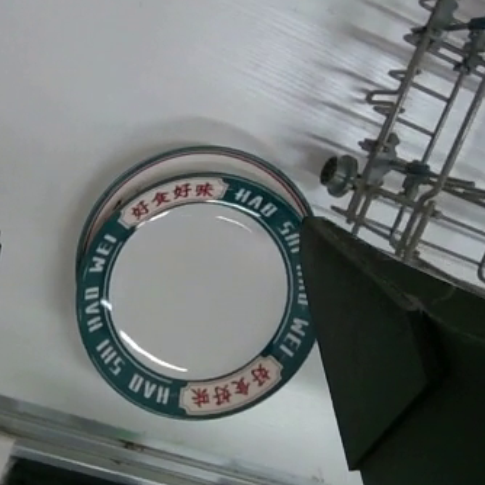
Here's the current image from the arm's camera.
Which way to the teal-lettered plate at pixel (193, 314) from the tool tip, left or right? Right.
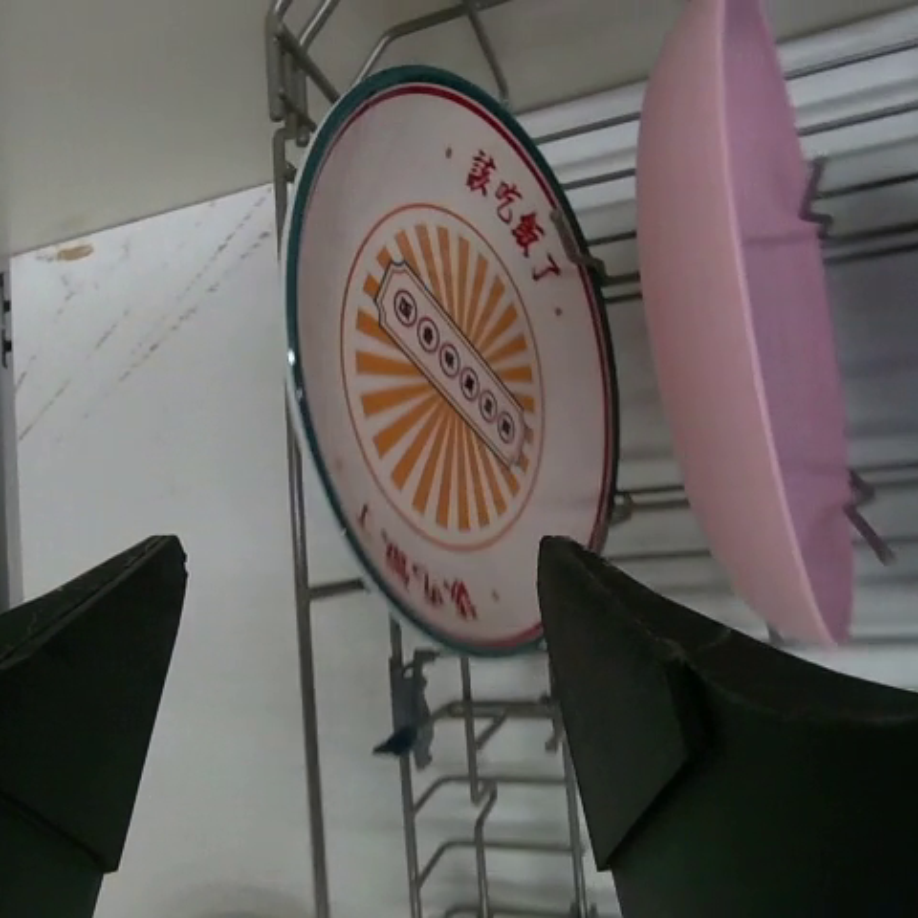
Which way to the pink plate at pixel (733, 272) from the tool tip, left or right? Right.
